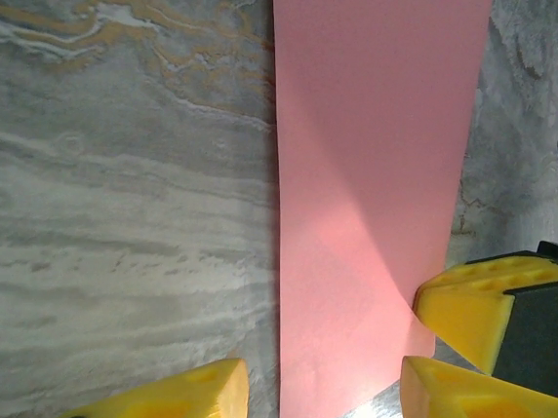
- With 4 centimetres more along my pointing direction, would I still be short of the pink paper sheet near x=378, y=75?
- yes
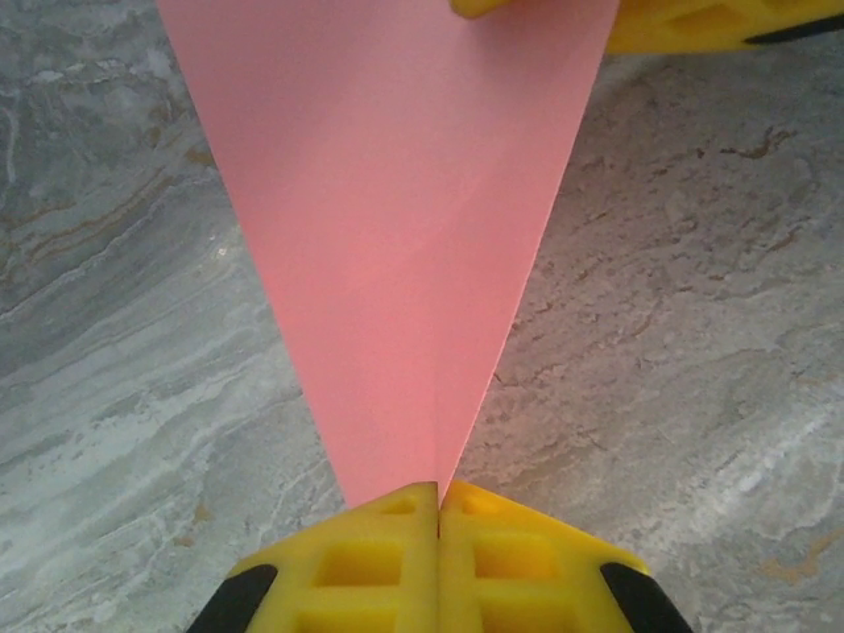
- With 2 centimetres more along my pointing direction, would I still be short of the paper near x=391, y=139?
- yes
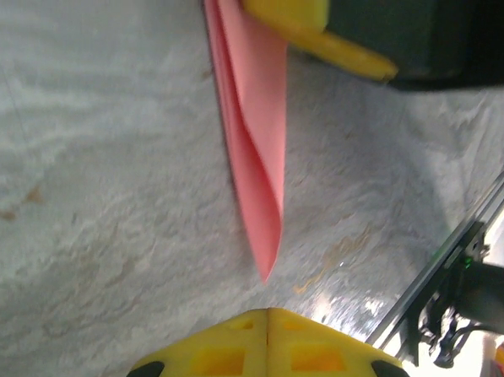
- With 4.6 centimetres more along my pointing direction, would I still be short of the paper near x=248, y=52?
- yes
